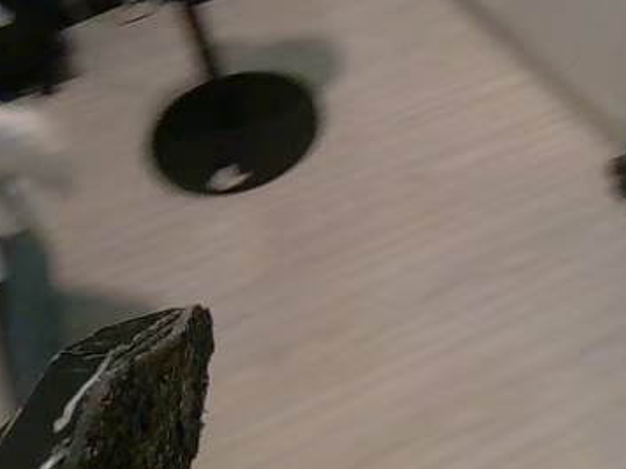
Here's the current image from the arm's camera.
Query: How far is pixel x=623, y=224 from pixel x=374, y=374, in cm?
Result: It comes to 40.2 cm.
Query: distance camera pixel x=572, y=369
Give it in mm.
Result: Pixel x=572, y=369 sits about 851 mm away.
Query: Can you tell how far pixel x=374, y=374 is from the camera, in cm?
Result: 89.5 cm, roughly.
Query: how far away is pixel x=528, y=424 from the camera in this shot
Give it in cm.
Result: About 82.7 cm.
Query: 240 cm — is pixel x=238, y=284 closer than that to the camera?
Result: Yes
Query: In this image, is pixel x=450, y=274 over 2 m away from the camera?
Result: No
